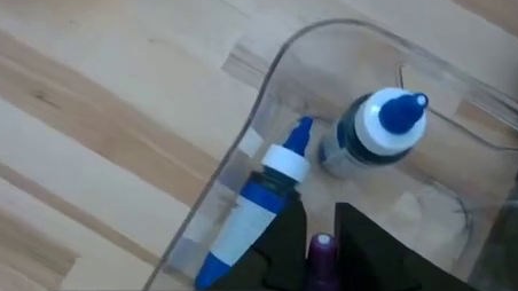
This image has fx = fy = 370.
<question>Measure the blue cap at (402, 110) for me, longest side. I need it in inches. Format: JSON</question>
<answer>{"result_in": 0.8}</answer>
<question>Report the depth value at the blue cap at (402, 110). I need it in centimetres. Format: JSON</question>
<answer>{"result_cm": 15.2}</answer>
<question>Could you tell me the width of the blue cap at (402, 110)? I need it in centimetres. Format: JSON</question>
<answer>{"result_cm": 1.3}</answer>
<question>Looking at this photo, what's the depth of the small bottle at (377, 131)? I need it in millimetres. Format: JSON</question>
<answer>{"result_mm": 158}</answer>
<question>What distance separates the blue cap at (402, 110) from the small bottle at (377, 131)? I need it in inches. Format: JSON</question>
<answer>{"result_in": 0.5}</answer>
